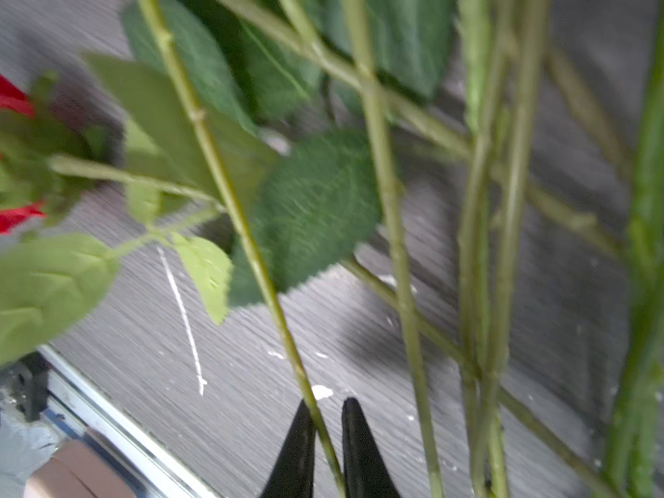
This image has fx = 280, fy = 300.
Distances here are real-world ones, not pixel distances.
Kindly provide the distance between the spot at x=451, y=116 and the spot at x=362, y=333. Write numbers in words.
Seven centimetres.
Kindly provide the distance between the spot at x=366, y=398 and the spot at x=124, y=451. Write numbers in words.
Twenty centimetres.
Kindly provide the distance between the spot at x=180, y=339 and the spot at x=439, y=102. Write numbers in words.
Fifteen centimetres.
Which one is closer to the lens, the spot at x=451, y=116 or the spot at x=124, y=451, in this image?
The spot at x=451, y=116.
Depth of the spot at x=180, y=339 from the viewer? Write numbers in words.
Fourteen centimetres.
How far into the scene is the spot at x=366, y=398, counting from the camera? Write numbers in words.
Eleven centimetres.
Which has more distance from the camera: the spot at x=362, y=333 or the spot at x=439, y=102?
The spot at x=362, y=333.
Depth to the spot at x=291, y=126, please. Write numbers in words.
Nine centimetres.
